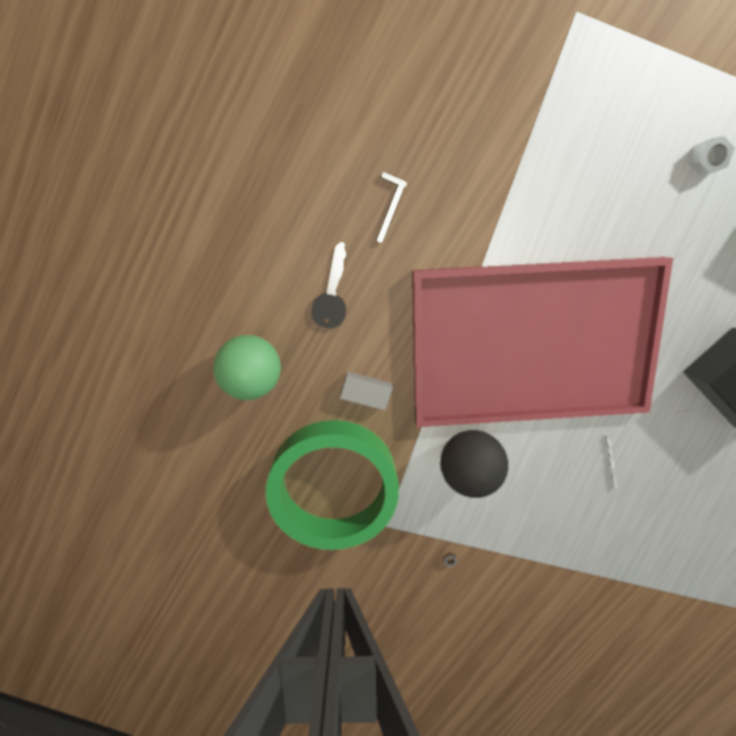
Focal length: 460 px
Tell me how far into the scene the hex key near column 393, row 203 sits, measured from the camera.
29.4 cm
What distance is the ball near column 246, row 367 from the camera at?
28.4 cm
Okay, the block near column 366, row 391 versus the nut near column 450, row 561: which one's closer to the camera?
The block
Determine the distance from the hex key near column 393, row 203 to the block near column 366, row 391.
12.6 cm
